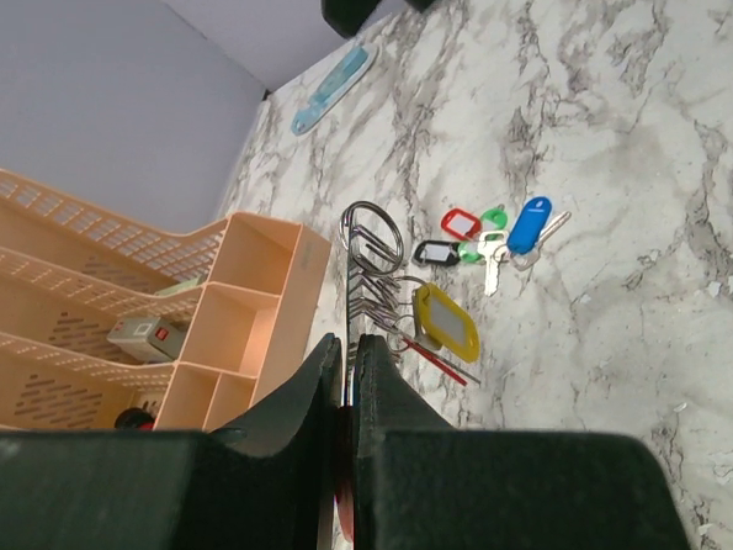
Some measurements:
Input: The surface at (x=28, y=11) vs the surface at (x=633, y=237): how much deeper into the scene is the first in centimetres?
Output: Depth difference is 34.4 centimetres.
Input: The surface at (x=569, y=73) vs the surface at (x=572, y=384): how much deeper into the scene is the first in centimetres?
Output: Depth difference is 11.7 centimetres.
Input: The surface at (x=166, y=218) vs the surface at (x=357, y=389): how much deeper into the scene is the first in centimetres?
Output: Depth difference is 63.6 centimetres.
Input: The surface at (x=731, y=413) — depth in centimetres?
Output: 22.2 centimetres, roughly.
Input: Distance of the surface at (x=28, y=11) relative to the surface at (x=166, y=218) in centimetres?
Output: About 30.7 centimetres, straight-line.
